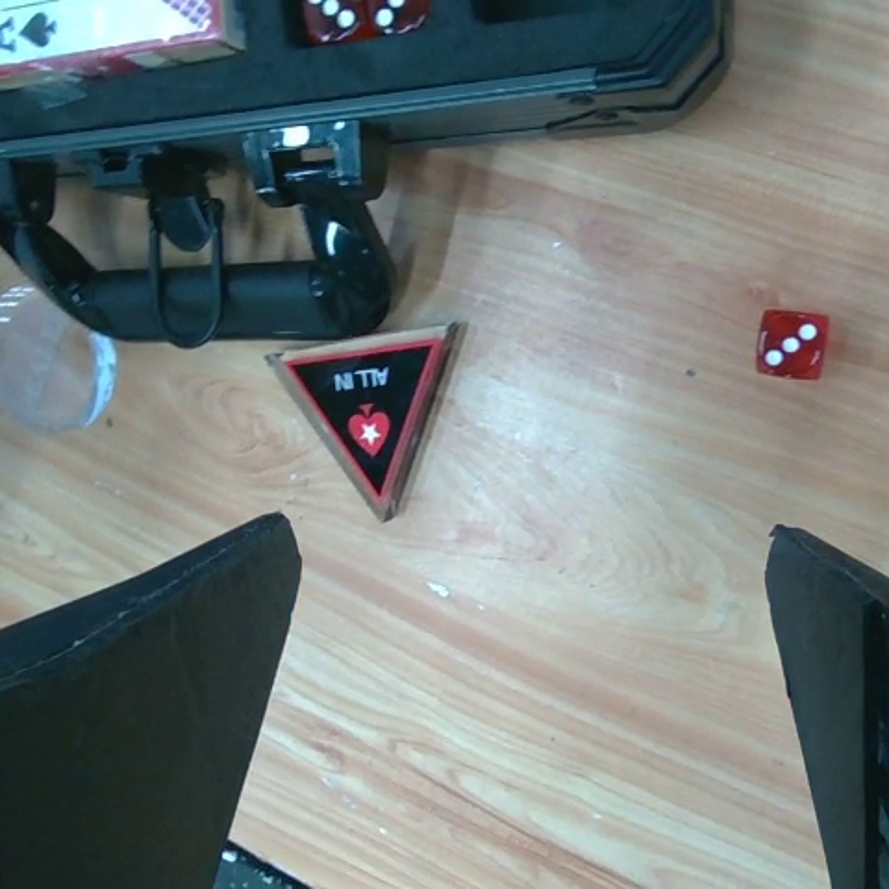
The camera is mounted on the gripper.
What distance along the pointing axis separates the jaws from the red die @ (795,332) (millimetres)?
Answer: 72 millimetres
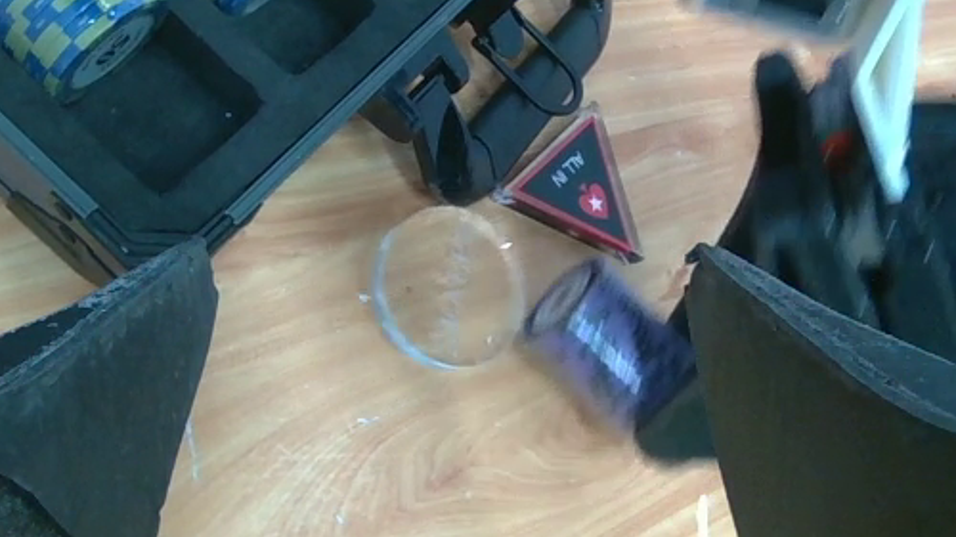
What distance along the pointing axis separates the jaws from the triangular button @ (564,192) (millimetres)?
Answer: 118 millimetres
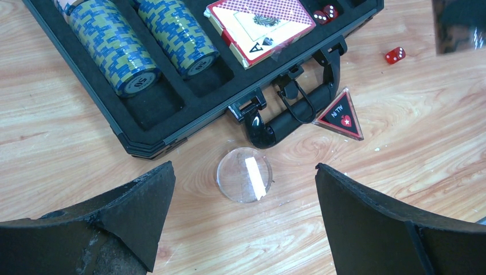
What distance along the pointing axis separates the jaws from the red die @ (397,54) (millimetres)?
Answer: 221 millimetres
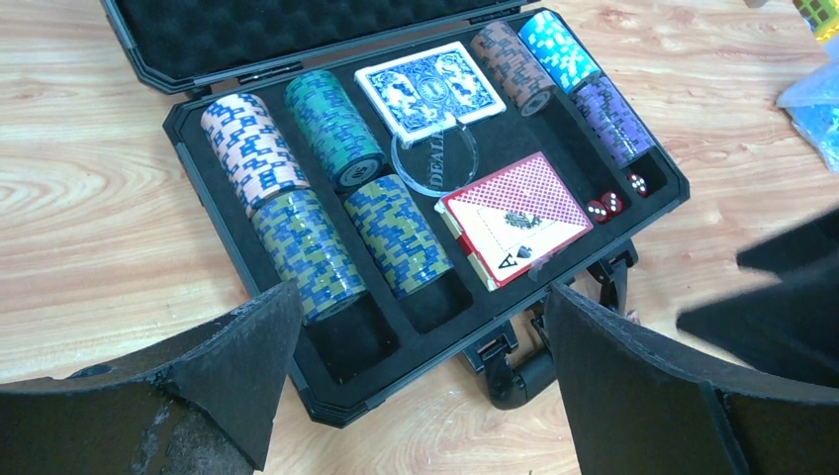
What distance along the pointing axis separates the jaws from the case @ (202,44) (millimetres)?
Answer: 182 millimetres
